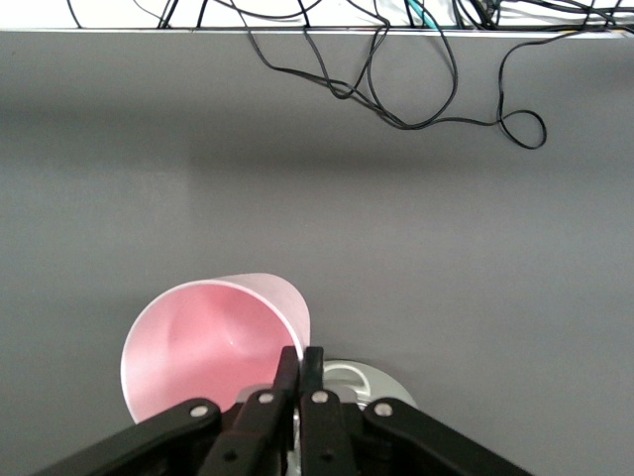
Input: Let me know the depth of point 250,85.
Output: Roughly 54.8cm from the viewpoint.
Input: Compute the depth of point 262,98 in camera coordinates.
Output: Roughly 54.9cm.
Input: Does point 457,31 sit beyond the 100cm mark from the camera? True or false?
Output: False.
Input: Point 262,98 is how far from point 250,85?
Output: ~2.5cm
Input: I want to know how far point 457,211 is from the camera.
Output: I'd say 55.7cm.
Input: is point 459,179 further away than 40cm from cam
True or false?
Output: True.
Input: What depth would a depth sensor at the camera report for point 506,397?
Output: Its depth is about 57.0cm.
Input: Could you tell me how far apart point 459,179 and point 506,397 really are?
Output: About 33.2cm, straight-line.
